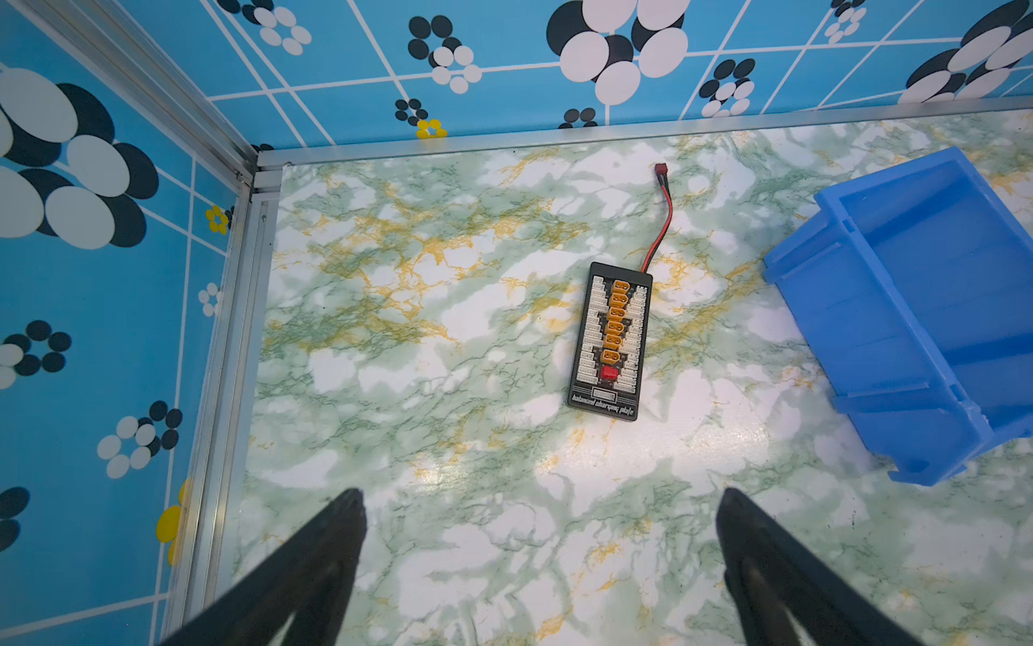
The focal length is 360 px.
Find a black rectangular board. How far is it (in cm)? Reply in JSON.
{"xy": [600, 395], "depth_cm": 34.3}
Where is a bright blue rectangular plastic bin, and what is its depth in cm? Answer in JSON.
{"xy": [938, 236], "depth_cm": 35.9}
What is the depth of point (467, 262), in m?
0.395
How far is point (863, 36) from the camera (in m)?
0.427
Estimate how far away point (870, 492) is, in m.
0.344
